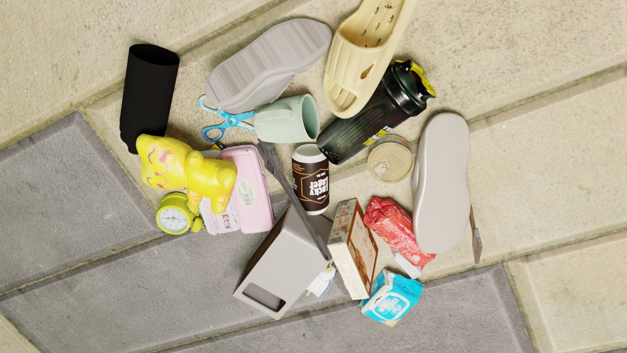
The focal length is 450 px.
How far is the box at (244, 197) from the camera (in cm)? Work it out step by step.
Edge pixels: (245, 145), (246, 234)
Actual size across the view ≈ 18.5 cm
Apparent size = √((246 - 245)² + (234 - 145)²) = 89 px
Depth = focal length · actual size / apparent size = 450 · 18.5 / 89 = 93.5 cm
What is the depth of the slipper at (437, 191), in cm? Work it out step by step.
Edge pixels: (439, 112), (441, 253)
Actual size across the view ≈ 26.7 cm
Apparent size = √((441 - 439)² + (253 - 112)²) = 141 px
Depth = focal length · actual size / apparent size = 450 · 26.7 / 141 = 85.2 cm
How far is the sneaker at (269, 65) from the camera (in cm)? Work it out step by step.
Edge pixels: (212, 104), (326, 24)
Actual size across the view ≈ 24.2 cm
Apparent size = √((326 - 212)² + (104 - 24)²) = 139 px
Depth = focal length · actual size / apparent size = 450 · 24.2 / 139 = 78.3 cm
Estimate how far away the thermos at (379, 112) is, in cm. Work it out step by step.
Edge pixels: (330, 161), (423, 71)
Actual size across the view ≈ 22.9 cm
Apparent size = √((423 - 330)² + (161 - 71)²) = 129 px
Depth = focal length · actual size / apparent size = 450 · 22.9 / 129 = 79.9 cm
